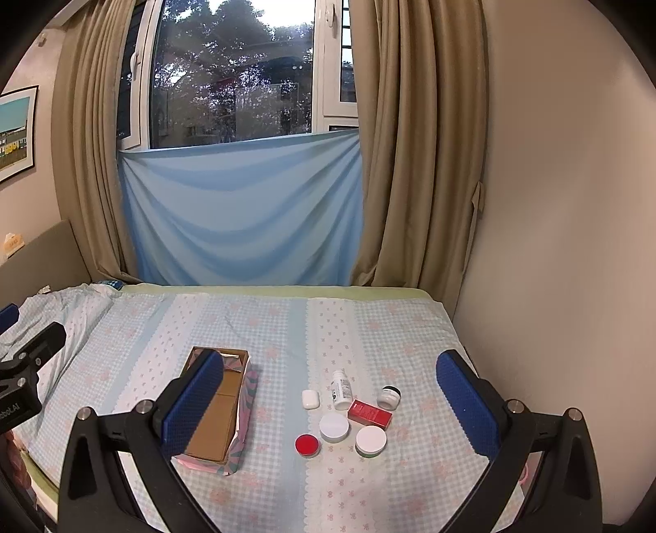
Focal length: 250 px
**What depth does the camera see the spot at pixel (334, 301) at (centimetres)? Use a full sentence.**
From where the picture was taken, the spot at pixel (334, 301) is about 94.3cm away.

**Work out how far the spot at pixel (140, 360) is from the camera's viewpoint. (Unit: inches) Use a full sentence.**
The distance from the camera to the spot at pixel (140, 360) is 25.4in.

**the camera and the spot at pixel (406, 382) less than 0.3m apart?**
no

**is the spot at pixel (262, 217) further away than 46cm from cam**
yes

